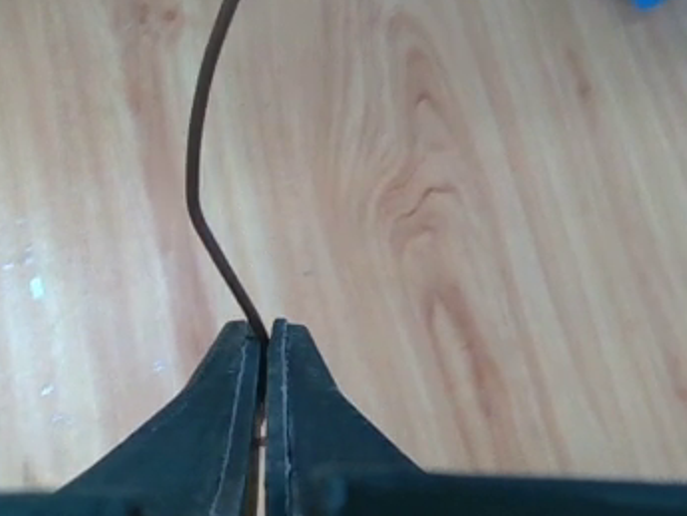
Operator: Compare the depth of pixel 672,234 and pixel 222,409; which is closer to the camera?
Robot: pixel 222,409
Operator: Now find how far pixel 560,184 is from pixel 536,343. I need it in centimetres.
Robot: 6.7
Operator: For this image, determine the depth of pixel 512,188. I need it in centimetres.
Robot: 34.6
Operator: Please verify whether the lens is less than 45 cm from pixel 536,343.
Robot: Yes
Operator: Compute the depth of pixel 560,184 in camera coordinates. I need it in centimetres.
Robot: 35.0
Operator: distance camera pixel 229,30
I need it in centimetres.
Robot: 34.9
Operator: Could you estimate how far pixel 488,202 is from the camera? I need it in centimetres.
Robot: 34.3
